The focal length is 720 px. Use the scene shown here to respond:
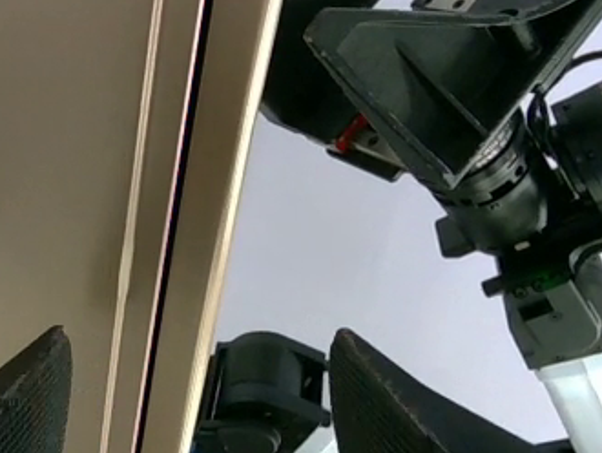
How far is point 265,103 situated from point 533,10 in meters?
0.134

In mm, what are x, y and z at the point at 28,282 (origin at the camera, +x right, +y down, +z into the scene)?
(-62, 13, 157)

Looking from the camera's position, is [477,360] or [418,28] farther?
[477,360]

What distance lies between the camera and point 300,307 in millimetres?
856

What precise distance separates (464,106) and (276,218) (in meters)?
0.539

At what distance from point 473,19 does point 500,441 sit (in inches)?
8.24

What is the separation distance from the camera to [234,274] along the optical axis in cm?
84.1

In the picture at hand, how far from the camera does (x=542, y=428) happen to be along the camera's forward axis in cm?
92.4

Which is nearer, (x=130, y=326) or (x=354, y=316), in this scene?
(x=130, y=326)

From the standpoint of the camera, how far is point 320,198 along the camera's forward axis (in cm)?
80.1

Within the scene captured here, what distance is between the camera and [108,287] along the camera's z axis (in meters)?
0.158

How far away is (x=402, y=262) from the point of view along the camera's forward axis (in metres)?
0.830

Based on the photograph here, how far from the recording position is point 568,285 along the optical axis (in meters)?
0.389

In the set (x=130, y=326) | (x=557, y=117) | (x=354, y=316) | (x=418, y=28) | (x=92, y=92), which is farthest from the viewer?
(x=354, y=316)

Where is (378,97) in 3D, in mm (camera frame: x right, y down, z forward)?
(27, -46, 263)

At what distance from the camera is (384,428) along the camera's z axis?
0.333ft

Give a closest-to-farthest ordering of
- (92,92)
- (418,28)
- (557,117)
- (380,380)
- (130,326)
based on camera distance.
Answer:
(380,380) → (92,92) → (130,326) → (418,28) → (557,117)

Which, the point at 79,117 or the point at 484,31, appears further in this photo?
the point at 484,31

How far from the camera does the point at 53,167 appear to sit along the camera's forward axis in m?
0.144

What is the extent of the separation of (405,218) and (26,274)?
67.7 cm

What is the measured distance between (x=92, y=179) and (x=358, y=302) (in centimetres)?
72.1

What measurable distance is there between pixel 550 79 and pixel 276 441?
31.0 cm

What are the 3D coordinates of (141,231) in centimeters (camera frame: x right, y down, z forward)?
(-3.4, 0.1, 15.2)
